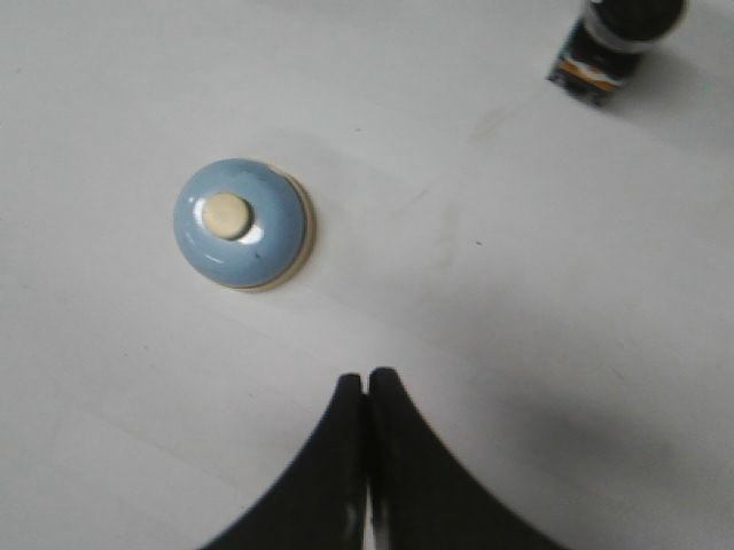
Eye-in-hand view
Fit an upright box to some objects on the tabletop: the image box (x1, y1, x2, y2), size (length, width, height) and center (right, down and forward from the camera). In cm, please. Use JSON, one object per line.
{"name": "blue round push button", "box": [174, 159, 315, 290], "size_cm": [5.6, 5.5, 4.2], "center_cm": [-5.5, -2.2, 25.9]}

